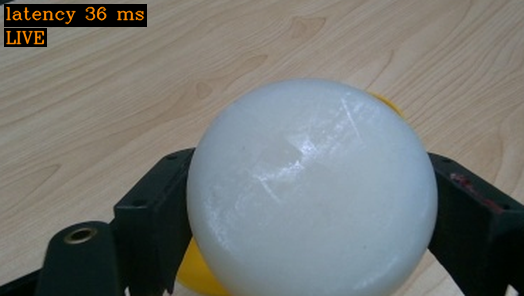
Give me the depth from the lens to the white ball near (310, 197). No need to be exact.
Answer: The white ball near (310, 197) sits about 7 centimeters away.
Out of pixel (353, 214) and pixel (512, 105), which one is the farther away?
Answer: Looks like pixel (512, 105).
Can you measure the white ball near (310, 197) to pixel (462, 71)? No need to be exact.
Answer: I'd say 23 centimeters.
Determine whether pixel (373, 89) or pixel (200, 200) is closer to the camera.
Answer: The closer one is pixel (200, 200).
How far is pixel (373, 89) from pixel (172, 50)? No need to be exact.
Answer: approx 16 centimeters
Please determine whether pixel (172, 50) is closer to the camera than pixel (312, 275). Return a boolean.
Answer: False
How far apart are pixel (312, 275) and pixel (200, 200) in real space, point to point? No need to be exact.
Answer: Straight line: 3 centimeters.
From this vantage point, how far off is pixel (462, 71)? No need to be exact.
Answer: Estimated at 24 centimeters.
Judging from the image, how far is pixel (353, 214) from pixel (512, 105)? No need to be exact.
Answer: It's about 23 centimeters.
